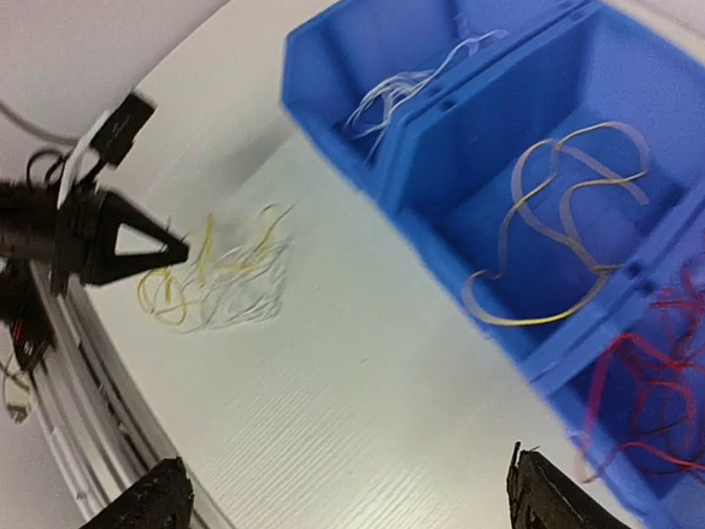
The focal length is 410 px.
Is the point at (36, 77) further away from the camera than the point at (615, 499)?
yes
Can you tell me which is farther away, the point at (592, 352) or the point at (47, 233)?
the point at (47, 233)
Find the distance between the point at (575, 189) and the camera.
29.8cm
